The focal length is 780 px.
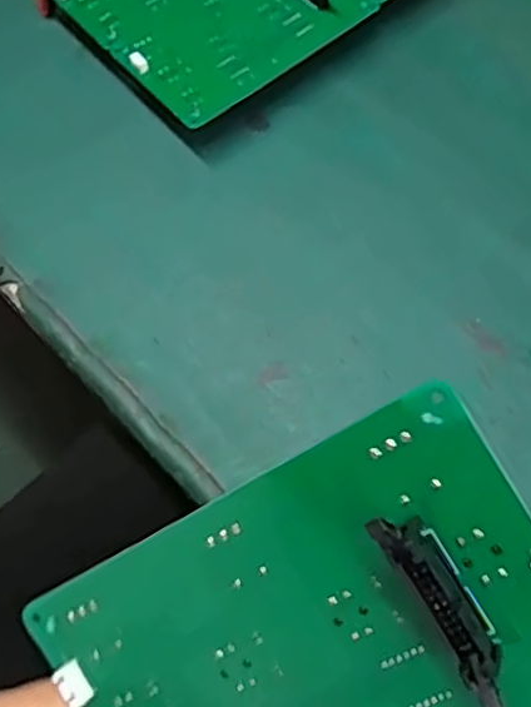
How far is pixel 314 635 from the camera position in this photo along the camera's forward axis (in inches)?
9.10

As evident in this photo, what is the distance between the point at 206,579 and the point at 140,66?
410 millimetres

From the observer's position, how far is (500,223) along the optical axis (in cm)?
48.3

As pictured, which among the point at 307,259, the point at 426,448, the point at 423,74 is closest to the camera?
the point at 426,448

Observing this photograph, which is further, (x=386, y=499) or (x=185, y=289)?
(x=185, y=289)

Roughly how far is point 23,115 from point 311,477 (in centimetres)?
46.0

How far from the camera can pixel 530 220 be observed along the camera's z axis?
481mm

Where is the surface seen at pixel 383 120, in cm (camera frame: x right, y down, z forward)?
(8.3, -16.1, 53.3)

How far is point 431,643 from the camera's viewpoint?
21.8 centimetres

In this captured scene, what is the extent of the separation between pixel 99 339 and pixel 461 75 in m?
0.312

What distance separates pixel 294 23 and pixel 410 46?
0.085 metres

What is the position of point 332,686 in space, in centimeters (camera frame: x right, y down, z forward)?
(2.1, 10.0, 23.3)

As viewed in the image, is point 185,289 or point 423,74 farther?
point 423,74

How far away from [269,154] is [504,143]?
15.9 centimetres

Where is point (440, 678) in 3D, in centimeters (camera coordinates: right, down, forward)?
(5.0, 9.3, 21.9)

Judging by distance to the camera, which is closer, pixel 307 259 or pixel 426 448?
pixel 426 448

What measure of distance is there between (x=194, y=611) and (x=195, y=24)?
44.7cm

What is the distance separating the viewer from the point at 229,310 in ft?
1.586

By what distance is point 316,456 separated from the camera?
0.717 ft

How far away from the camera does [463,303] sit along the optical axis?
458 mm

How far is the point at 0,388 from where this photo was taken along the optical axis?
4.447 ft

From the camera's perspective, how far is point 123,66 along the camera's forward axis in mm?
553

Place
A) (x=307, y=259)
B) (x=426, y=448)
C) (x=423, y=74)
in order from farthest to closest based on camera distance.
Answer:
(x=423, y=74) → (x=307, y=259) → (x=426, y=448)
